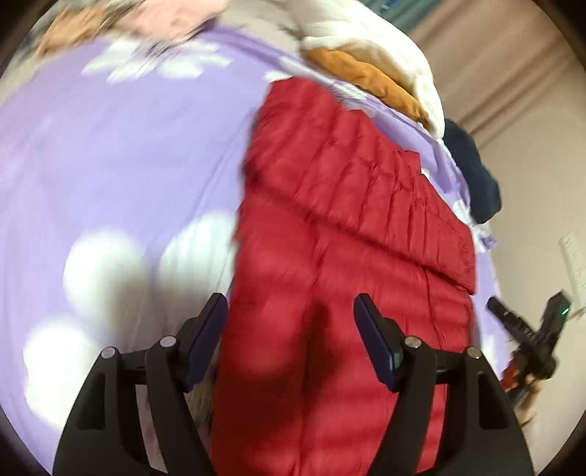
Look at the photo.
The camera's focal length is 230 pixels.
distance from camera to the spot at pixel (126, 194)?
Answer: Looks like 139 millimeters.
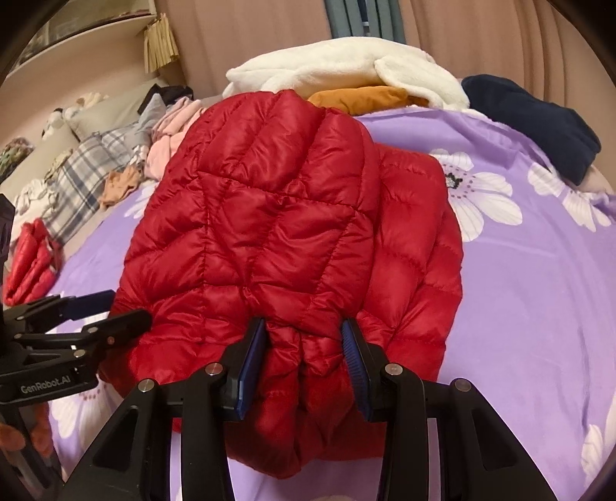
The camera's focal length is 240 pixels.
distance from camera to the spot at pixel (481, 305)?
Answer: Looks like 158 millimeters.
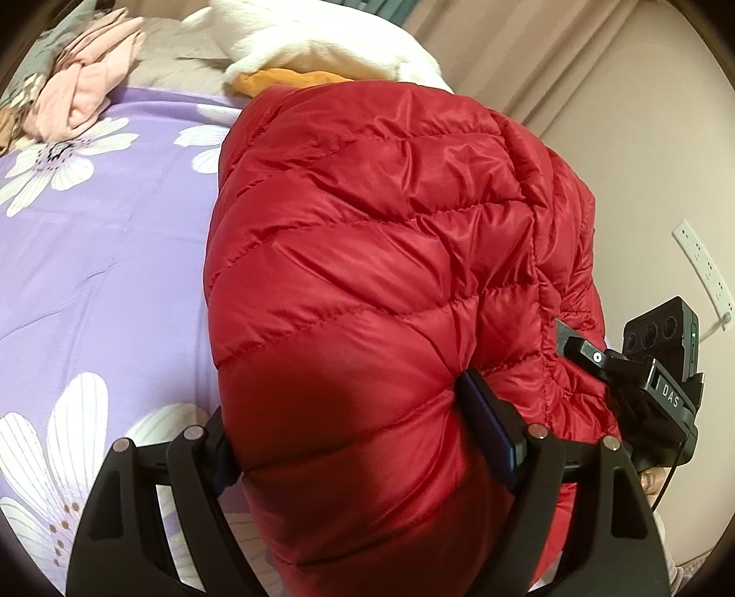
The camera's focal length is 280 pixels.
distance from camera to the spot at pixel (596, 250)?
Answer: Looks like 891 millimeters.
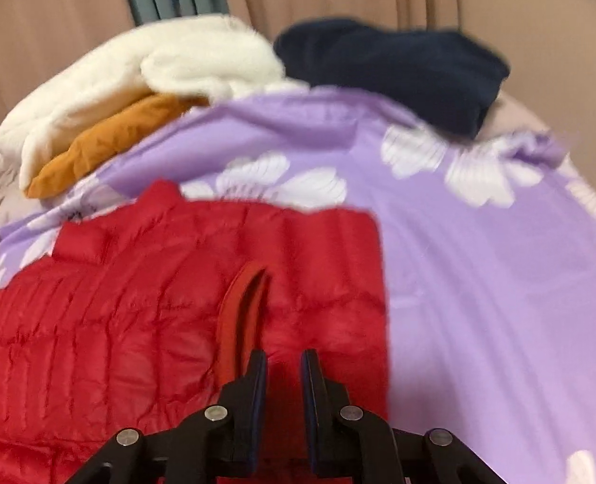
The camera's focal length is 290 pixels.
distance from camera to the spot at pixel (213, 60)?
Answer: Looks like 362 millimeters.
